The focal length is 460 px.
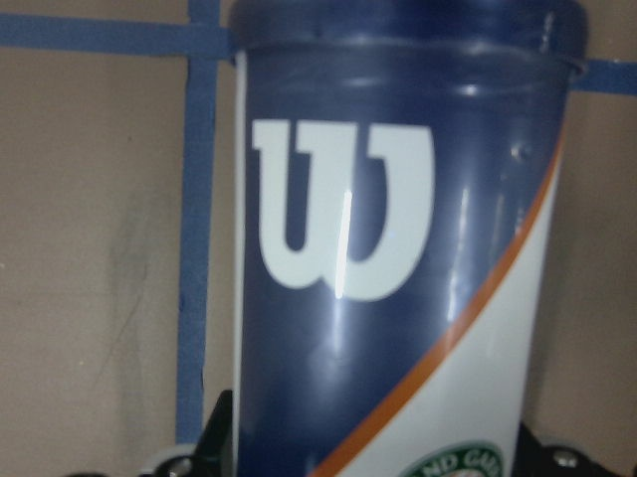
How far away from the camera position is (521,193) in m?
0.08

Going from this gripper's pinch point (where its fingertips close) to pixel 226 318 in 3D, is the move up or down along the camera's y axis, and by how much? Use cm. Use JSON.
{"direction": "up", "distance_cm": 3.0}

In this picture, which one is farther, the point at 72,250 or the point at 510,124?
the point at 72,250

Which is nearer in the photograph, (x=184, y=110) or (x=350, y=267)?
(x=350, y=267)

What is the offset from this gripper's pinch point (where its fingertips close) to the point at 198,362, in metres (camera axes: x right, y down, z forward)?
(-0.056, -0.014, 0.007)

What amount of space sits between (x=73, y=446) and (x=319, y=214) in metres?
0.16

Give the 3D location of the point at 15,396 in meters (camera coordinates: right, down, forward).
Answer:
(-0.114, 0.058, 0.172)

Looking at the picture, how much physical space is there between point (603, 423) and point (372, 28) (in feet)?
0.55

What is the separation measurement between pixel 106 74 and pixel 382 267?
0.392 feet

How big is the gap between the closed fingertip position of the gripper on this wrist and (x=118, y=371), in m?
0.09

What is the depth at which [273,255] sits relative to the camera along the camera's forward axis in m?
0.09

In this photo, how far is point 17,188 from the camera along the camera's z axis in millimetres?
156

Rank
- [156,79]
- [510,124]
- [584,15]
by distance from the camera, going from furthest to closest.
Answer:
1. [156,79]
2. [584,15]
3. [510,124]

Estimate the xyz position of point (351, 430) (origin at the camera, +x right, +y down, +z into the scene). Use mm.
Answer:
(6, 36, 88)

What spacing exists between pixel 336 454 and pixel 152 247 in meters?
0.10

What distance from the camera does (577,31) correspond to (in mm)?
111

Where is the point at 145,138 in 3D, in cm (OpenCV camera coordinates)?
(-5.7, -3.4, 15.2)

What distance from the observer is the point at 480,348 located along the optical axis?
0.09m

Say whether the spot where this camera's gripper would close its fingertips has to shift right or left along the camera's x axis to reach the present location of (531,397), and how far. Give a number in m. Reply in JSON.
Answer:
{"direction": "right", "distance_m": 0.064}

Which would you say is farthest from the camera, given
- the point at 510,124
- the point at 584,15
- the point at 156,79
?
the point at 156,79

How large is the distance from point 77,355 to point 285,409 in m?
0.11

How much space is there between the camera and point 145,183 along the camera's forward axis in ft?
0.51

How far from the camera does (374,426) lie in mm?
87

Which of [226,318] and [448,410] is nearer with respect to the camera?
[448,410]

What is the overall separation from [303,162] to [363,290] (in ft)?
0.08

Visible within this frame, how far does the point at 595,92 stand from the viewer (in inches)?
5.72

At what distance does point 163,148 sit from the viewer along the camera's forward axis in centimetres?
15.3
